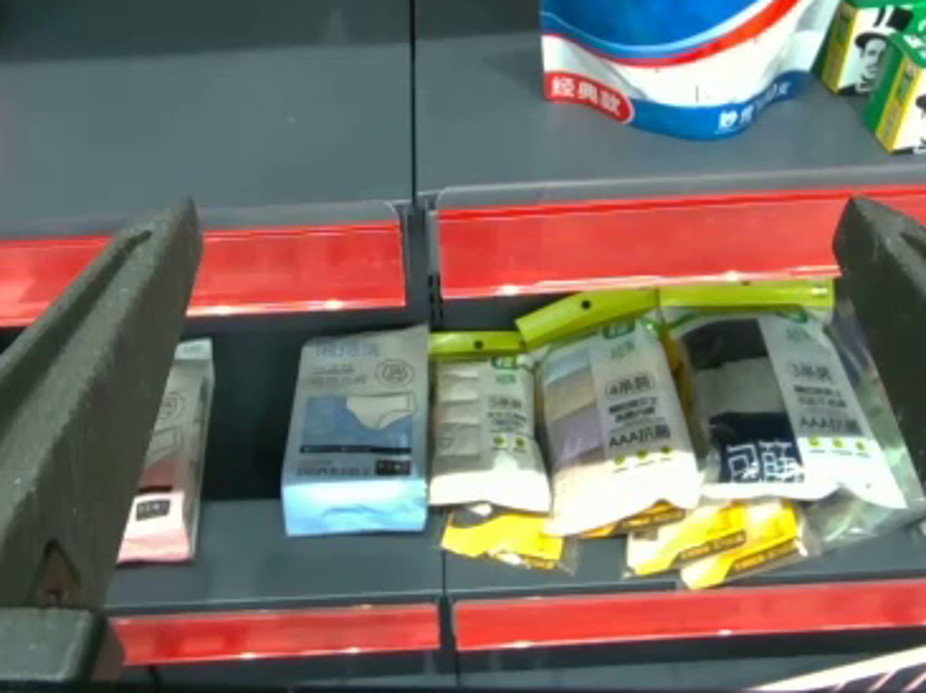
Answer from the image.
Q: From this photo, how wide is the wipes pack located at (355, 448)?
A: about 11.7 cm
Q: Guess the length of the wipes pack located at (355, 448).
A: about 18.0 cm
